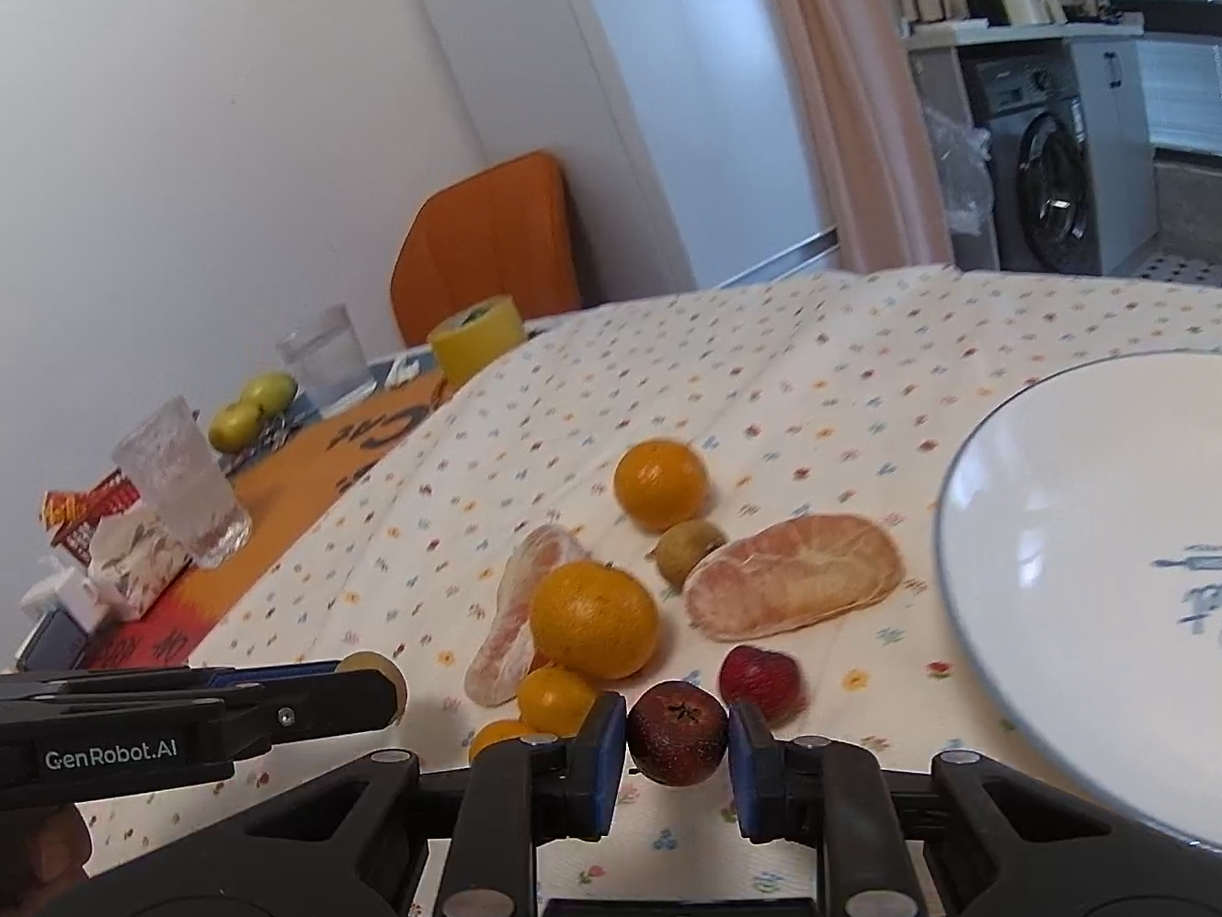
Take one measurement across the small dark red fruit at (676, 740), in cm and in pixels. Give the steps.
True size ~ 2.1 cm
Opposite edges: (676, 681), (676, 785)
Apparent size = 785 - 681 = 104 px
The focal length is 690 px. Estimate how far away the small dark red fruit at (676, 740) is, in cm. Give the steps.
Distance from the camera = focal length * true size / apparent size = 690 * 2.1 / 104 = 13.9 cm
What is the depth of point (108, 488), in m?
0.510
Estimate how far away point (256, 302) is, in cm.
104.3
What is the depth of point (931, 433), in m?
0.282
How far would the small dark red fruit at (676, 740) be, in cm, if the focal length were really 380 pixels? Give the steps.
Distance from the camera = focal length * true size / apparent size = 380 * 2.1 / 104 = 7.7 cm
